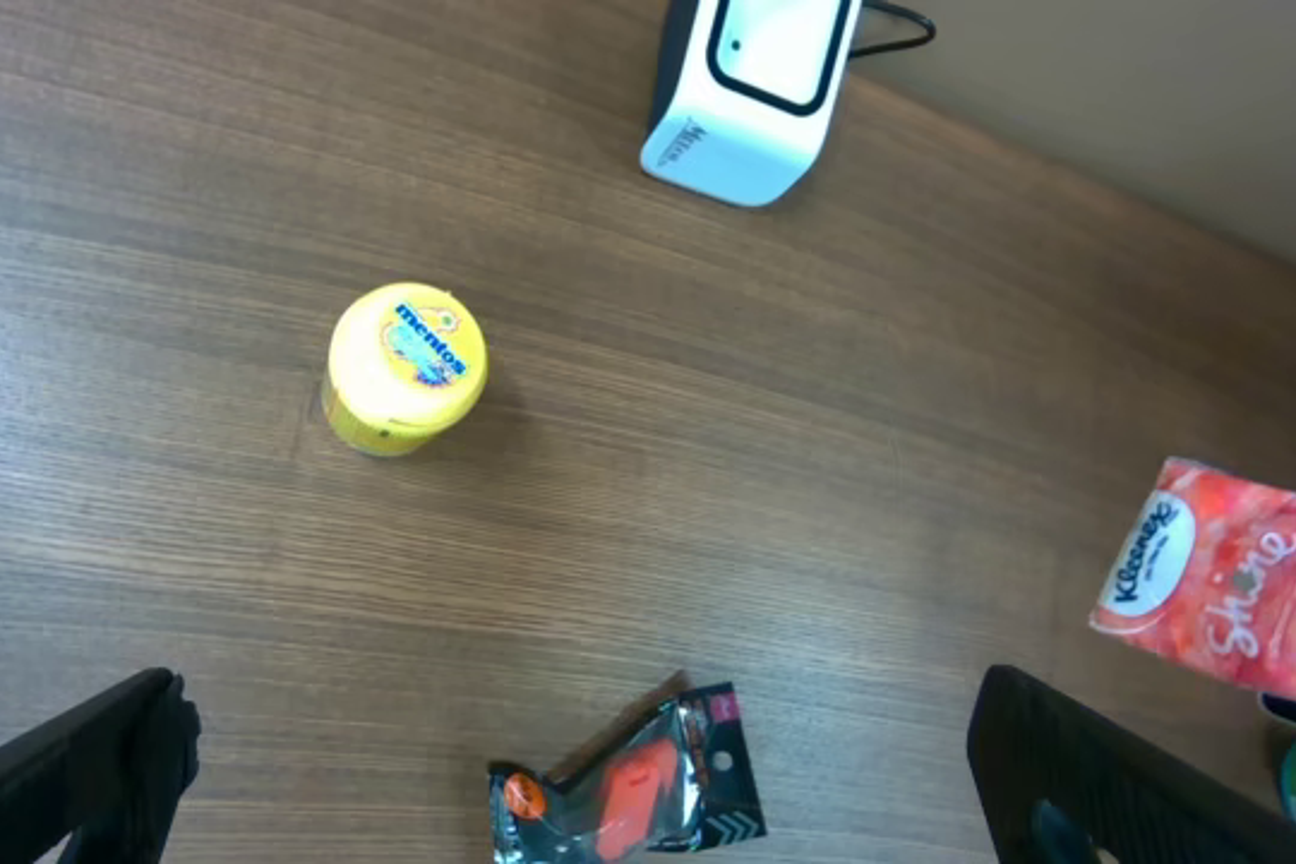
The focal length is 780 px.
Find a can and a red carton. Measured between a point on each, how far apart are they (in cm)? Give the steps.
Can: pixel (406, 370), depth: about 27.4 cm
Red carton: pixel (1222, 598), depth: about 18.5 cm
Gap across the image: about 22.4 cm
Depth gap = 27.4 - 18.5 = 8.9 cm
Total distance = sqrt(gap across the image^2 + depth gap^2) = sqrt(22.4^2 + 8.9^2) = 24.1 cm
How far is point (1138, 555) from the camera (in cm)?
21.0
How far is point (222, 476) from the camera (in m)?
0.34
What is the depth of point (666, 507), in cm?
41.5
